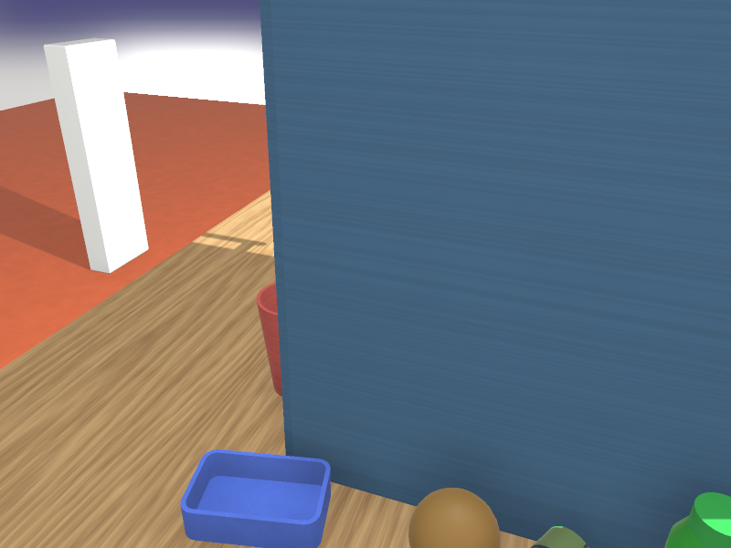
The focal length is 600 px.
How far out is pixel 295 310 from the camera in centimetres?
39.5

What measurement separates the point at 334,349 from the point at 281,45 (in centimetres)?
18.9

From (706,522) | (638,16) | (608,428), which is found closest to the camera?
(638,16)

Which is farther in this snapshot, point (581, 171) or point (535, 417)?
point (535, 417)

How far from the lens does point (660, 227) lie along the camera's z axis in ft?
0.971

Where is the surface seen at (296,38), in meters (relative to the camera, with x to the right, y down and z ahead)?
(-0.036, -0.124, 0.318)

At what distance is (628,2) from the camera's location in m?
0.261

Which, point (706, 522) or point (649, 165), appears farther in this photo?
point (706, 522)

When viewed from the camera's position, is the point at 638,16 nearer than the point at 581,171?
Yes

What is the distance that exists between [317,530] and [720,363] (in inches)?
10.26

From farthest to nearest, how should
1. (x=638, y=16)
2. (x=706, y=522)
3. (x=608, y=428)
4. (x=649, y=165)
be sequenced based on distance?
(x=608, y=428) > (x=706, y=522) > (x=649, y=165) > (x=638, y=16)

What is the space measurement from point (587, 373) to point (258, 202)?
0.732 meters

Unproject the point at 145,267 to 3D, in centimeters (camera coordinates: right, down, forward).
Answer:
(-90.0, -2.8, 247.3)

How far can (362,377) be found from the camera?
15.76 inches

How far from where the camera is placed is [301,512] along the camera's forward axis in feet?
1.389

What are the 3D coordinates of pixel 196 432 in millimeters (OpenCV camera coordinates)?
(-139, 131, 499)

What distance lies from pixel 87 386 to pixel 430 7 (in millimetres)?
450

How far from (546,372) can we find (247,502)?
23.2cm

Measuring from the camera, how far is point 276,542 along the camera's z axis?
39.7 centimetres

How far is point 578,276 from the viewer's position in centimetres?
32.0

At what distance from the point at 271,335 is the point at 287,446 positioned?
9.4 cm

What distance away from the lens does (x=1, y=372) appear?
0.568m

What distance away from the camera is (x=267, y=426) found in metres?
0.506
